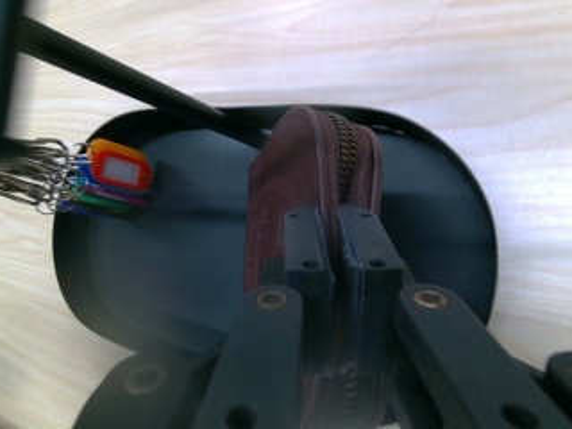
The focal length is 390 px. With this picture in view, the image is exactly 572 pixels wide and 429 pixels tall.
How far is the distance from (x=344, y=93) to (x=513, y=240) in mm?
119

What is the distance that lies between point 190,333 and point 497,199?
19.6cm

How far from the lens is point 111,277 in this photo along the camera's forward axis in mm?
298

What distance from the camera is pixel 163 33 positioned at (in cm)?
30.8

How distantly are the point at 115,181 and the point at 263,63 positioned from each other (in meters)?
0.125

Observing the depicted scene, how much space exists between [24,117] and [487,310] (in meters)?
0.441

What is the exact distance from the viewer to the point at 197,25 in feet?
0.954

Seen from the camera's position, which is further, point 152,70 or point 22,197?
point 152,70

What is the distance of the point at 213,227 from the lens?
25.4 cm

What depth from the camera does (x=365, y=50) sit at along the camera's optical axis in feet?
0.726

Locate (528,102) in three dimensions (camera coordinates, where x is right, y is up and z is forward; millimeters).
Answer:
(113, 52, 178)

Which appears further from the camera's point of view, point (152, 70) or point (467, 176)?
point (152, 70)

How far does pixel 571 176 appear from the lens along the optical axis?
16.6 cm

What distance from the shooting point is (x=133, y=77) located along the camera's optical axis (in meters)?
0.164

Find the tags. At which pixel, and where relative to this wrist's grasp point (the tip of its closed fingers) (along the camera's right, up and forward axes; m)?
(108, 176), offset (-0.126, 0.031, 0.141)

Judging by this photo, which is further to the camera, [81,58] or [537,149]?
[537,149]

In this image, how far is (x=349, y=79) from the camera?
0.735 ft

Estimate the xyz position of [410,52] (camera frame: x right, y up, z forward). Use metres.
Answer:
(0.067, 0.088, 0.208)
